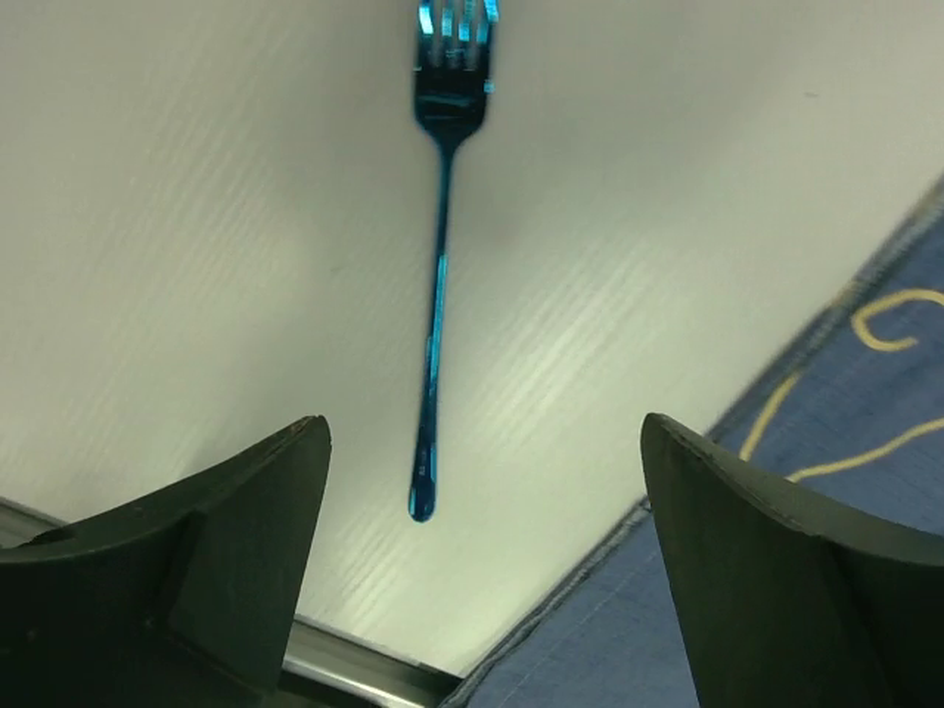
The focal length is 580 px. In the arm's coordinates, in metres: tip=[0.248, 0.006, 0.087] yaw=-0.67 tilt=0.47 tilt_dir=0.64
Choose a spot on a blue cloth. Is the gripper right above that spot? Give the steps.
Blue cloth: pixel (844, 416)
Going straight down, the gripper lands at: (460, 328)
Error right in the image ≈ 0.166 m
Error up in the image ≈ -0.048 m
Image right, in the arm's axes = (cos(yaw), sin(yaw)) = (cos(-0.67), sin(-0.67)) = (0.784, -0.621)
Image up, in the arm's axes = (-sin(yaw), cos(yaw)) = (0.621, 0.784)
Move = error right · image right + error up · image up = 0.166 · (0.784, -0.621) + (-0.048) · (0.621, 0.784) = (0.100, -0.141) m
Target = tip + move = (0.248, 0.006) + (0.100, -0.141) = (0.348, -0.135) m
Length of the move = √(0.100² + (-0.141)²) = 0.173 m
Lined up (within 0.02 m)? 0.173 ≥ 0.02, so no
